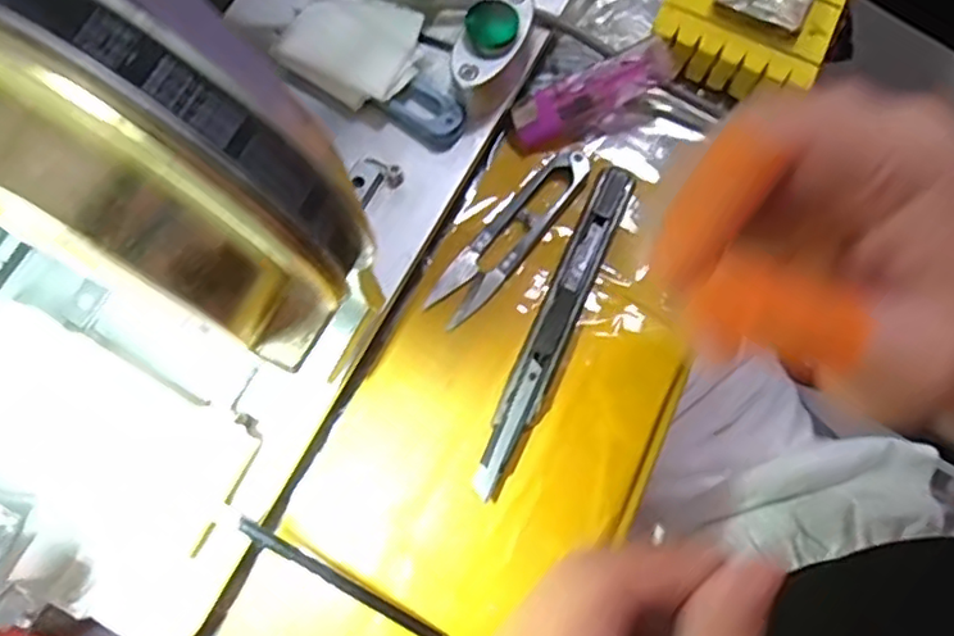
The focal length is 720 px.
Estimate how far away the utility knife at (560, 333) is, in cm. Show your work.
Edges: (624, 170), (482, 498)
Physical span across the line of sight ≈ 15.6 cm
Span in the image = sqrt((624 - 482)^2 + (498 - 170)^2) = 357 px
Distance from the camera = focal length * physical span / span in the image = 720 * 15.6 / 357 = 31.5 cm
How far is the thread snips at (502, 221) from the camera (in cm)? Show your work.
Edges: (579, 149), (430, 308)
Physical span across the line of sight ≈ 10.0 cm
Span in the image = sqrt((579 - 430)^2 + (308 - 149)^2) = 218 px
Distance from the camera = focal length * physical span / span in the image = 720 * 10.0 / 218 = 33.0 cm
